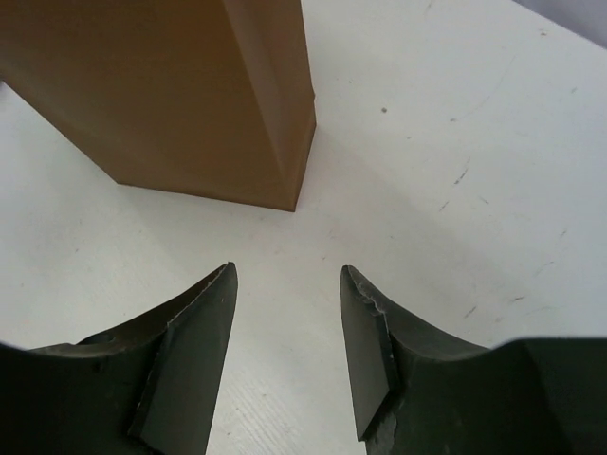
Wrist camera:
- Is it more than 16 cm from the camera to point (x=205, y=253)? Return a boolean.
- True
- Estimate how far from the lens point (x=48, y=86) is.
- Approximately 25.4 cm.
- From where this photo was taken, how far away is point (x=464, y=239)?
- Its depth is about 35.3 cm.
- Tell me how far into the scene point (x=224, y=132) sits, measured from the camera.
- Depth: 25.7 cm.
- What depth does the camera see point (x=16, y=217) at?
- I'd say 42.0 cm.
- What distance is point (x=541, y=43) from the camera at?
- Approximately 41.7 cm.
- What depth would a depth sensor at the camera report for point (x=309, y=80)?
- 34.0 cm, roughly.
